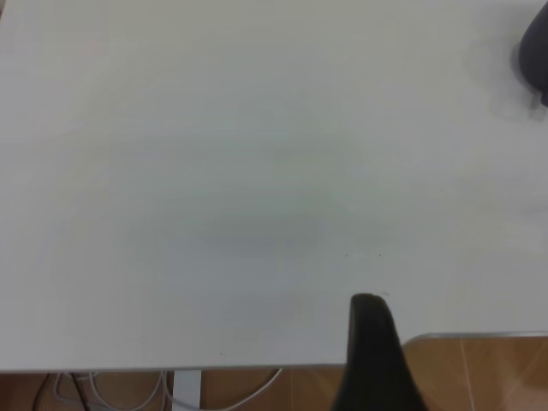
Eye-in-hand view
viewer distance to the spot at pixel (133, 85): 57.9 cm.
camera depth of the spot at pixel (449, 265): 49.2 cm.
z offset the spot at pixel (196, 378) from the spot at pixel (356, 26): 71.8 cm.
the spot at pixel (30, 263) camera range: 49.2 cm.
